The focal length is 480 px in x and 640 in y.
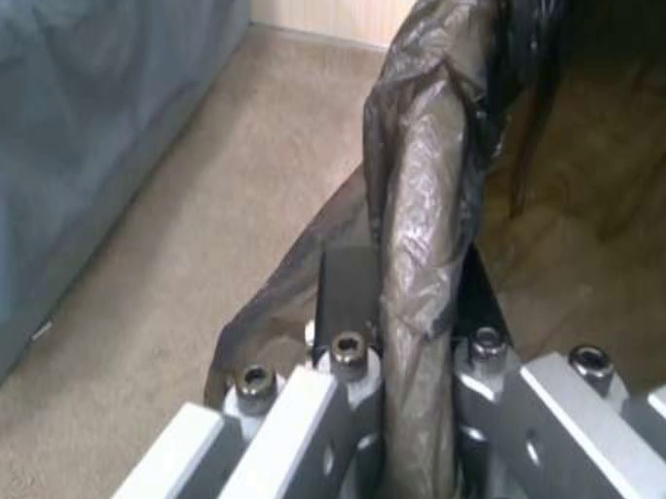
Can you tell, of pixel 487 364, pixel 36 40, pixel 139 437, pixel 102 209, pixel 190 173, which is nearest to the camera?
pixel 487 364

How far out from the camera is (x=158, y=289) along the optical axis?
2.020ft

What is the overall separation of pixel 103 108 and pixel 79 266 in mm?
168

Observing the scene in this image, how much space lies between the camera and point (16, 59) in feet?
1.377

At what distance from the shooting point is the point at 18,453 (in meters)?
0.489

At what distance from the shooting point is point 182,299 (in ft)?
2.001

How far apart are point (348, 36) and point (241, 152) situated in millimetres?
361

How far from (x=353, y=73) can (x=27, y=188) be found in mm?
631

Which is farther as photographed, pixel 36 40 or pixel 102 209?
pixel 102 209

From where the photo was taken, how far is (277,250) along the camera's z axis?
66.5 centimetres

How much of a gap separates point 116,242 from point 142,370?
16.9cm

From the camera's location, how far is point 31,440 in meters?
0.498

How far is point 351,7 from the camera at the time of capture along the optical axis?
0.964m

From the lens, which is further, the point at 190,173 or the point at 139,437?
the point at 190,173

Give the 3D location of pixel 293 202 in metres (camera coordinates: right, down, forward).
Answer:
(-0.059, -0.052, 0.717)

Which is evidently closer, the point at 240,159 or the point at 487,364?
the point at 487,364

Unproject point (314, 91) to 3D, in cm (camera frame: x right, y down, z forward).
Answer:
(-3.4, -22.1, 88.8)

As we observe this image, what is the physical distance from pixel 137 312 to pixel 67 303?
8.6 centimetres

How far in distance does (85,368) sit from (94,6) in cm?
29.8

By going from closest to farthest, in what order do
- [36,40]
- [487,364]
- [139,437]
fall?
[487,364] < [36,40] < [139,437]

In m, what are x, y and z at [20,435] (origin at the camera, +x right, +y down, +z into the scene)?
(-0.318, 0.142, 0.500)

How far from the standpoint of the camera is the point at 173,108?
2.209ft

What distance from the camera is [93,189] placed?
52.2cm
